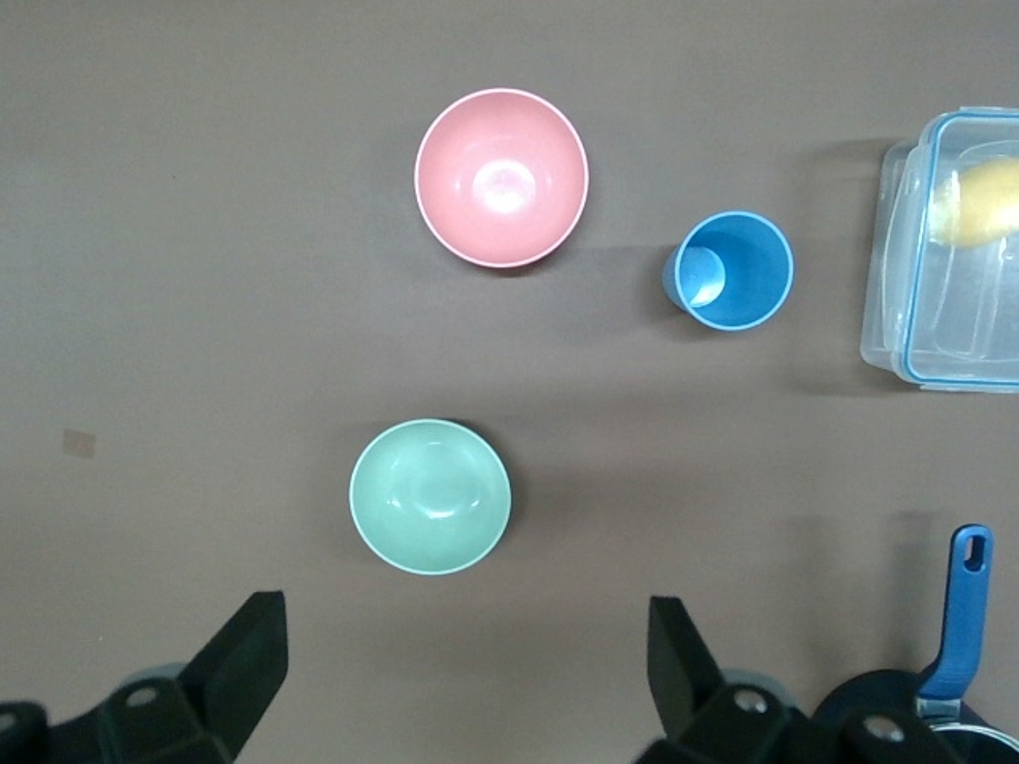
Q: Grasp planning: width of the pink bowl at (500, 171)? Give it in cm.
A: roughly 13.8 centimeters
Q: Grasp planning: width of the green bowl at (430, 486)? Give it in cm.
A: roughly 13.7 centimeters
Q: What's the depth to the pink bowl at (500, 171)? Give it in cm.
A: 51.9 centimeters.
